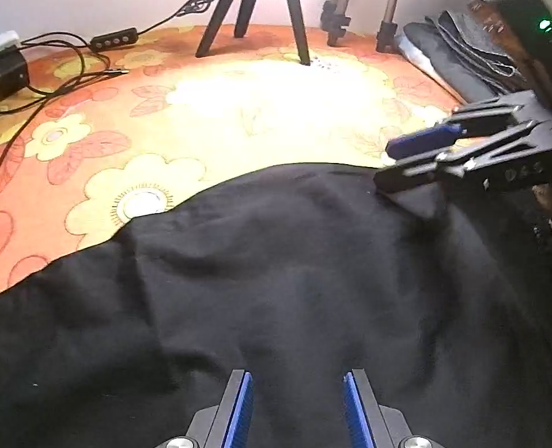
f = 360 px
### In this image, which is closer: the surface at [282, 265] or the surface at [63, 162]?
the surface at [282, 265]

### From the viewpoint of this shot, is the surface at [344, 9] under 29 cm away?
no

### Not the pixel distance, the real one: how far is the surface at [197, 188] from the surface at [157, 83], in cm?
around 17 cm

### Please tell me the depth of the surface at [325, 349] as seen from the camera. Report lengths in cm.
around 16 cm

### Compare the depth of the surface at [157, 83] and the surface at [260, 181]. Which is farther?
the surface at [157, 83]

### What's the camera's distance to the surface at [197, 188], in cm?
around 24 cm

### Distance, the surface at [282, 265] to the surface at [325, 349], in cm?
around 5 cm

